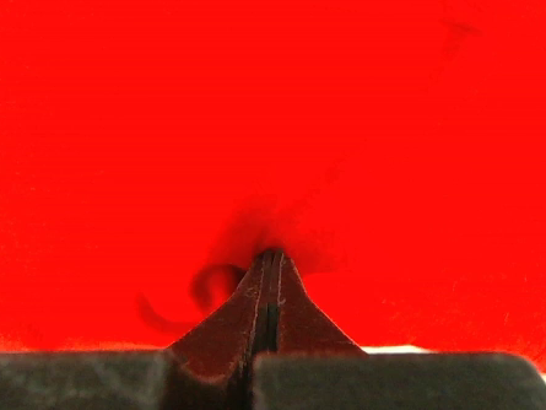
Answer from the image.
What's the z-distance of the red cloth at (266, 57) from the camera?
13.2 centimetres.
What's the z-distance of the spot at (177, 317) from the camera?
15.6 centimetres.
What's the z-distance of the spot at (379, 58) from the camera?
13.2 centimetres.
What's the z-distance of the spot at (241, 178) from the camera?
14.0 centimetres.
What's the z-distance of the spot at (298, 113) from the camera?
13.5 centimetres.
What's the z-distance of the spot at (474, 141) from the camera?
13.7 centimetres.
